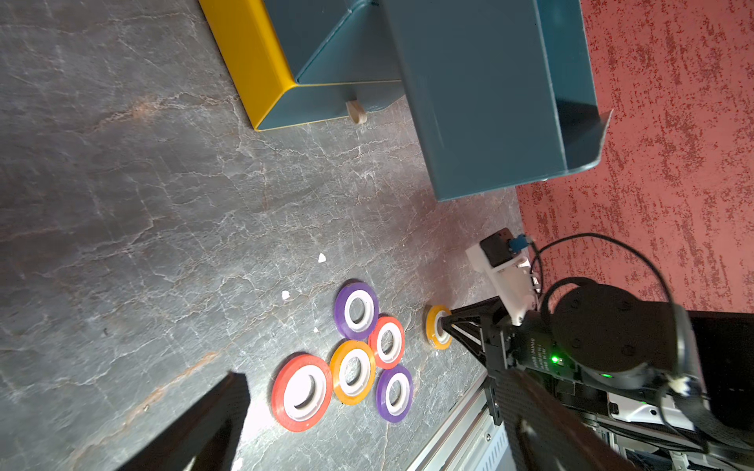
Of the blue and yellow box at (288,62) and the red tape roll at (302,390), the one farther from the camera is the red tape roll.
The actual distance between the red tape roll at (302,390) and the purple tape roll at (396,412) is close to 4.8 in.
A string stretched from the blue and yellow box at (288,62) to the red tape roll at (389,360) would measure 11.0 in.
